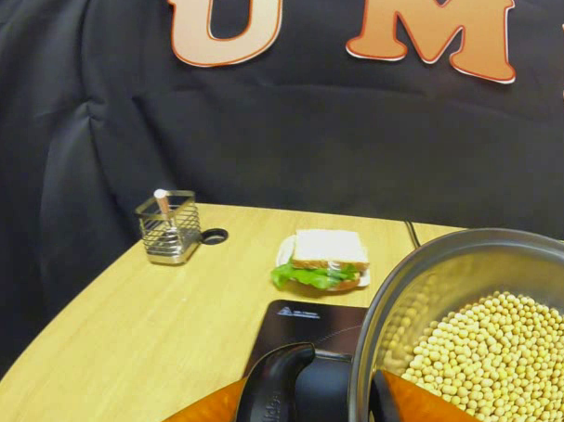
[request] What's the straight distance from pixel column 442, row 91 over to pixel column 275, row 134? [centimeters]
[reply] Approx. 34.5 cm
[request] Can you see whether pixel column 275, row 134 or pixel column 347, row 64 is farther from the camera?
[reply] Pixel column 275, row 134
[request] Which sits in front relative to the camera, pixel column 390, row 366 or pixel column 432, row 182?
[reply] Pixel column 390, row 366
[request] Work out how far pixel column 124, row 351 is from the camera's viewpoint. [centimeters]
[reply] Approx. 26.0 cm
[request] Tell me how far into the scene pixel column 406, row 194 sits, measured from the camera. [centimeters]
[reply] Approx. 58.0 cm
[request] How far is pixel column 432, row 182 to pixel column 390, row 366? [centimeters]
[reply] Approx. 50.1 cm
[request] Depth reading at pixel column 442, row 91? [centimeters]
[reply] Approx. 44.4 cm
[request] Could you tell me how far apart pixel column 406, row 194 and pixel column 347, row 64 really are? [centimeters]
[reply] Approx. 32.5 cm
